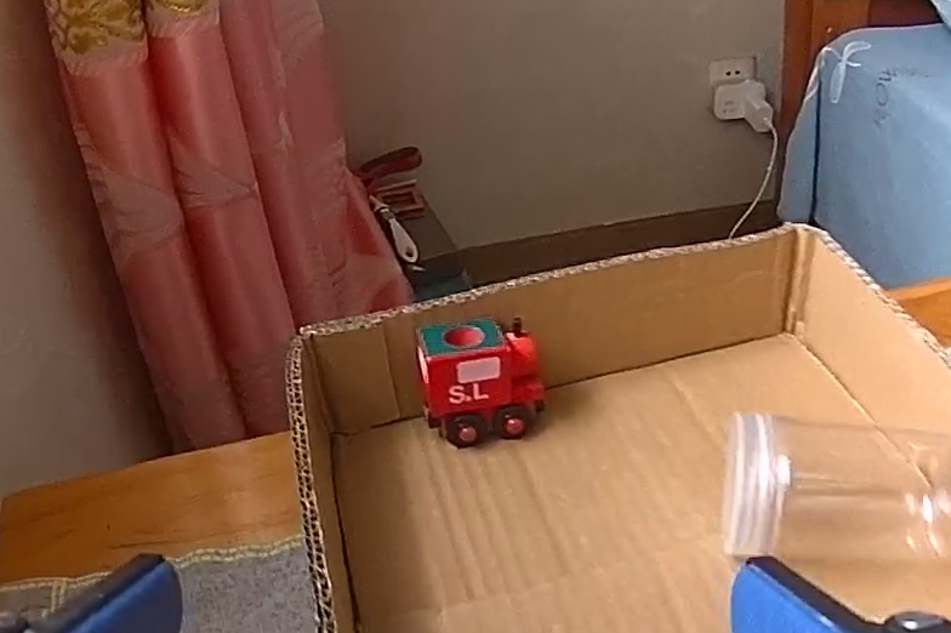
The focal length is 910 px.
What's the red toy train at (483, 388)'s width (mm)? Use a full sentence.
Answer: The real width of the red toy train at (483, 388) is roughly 51 mm.
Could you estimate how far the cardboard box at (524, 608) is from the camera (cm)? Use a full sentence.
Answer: From the lens, the cardboard box at (524, 608) is about 32.2 cm away.
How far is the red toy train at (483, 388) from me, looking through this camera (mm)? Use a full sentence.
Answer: The z-distance from the camera to the red toy train at (483, 388) is 384 mm.
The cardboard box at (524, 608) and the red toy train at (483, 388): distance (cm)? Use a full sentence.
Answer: The 3D distance between the cardboard box at (524, 608) and the red toy train at (483, 388) comes to 10.1 cm.
